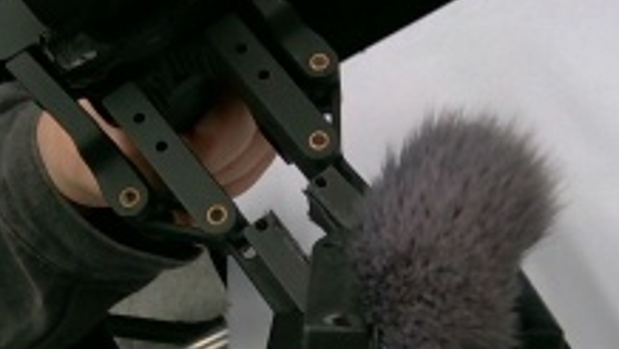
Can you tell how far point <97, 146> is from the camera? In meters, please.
0.163 meters.
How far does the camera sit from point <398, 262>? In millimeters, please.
81 millimeters.
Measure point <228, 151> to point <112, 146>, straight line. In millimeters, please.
59 millimeters.
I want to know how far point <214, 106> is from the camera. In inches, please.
8.3 inches.
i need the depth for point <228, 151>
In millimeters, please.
218 millimeters.
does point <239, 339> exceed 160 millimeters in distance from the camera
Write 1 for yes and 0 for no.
1
